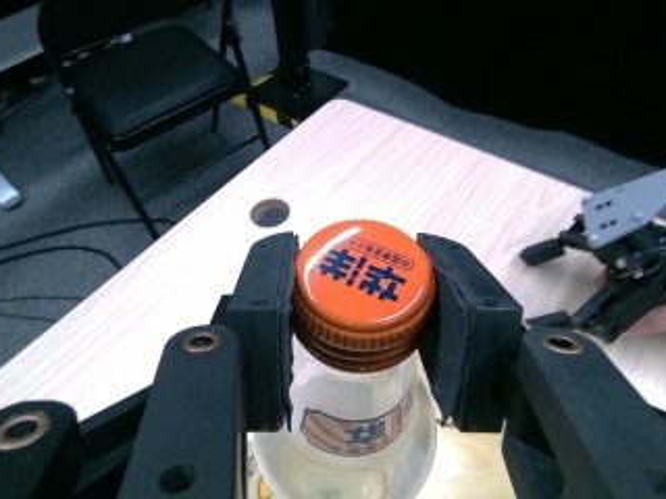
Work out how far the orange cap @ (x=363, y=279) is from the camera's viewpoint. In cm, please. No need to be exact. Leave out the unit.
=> 9
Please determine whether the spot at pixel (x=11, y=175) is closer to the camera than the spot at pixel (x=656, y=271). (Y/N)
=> N
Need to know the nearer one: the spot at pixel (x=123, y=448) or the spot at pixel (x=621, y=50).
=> spot at pixel (x=123, y=448)
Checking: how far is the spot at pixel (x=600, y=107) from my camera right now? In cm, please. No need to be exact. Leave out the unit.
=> 122
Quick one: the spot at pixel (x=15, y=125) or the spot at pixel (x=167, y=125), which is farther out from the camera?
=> spot at pixel (x=15, y=125)
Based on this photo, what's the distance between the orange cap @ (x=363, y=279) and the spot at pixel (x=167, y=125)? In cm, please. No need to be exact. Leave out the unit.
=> 117
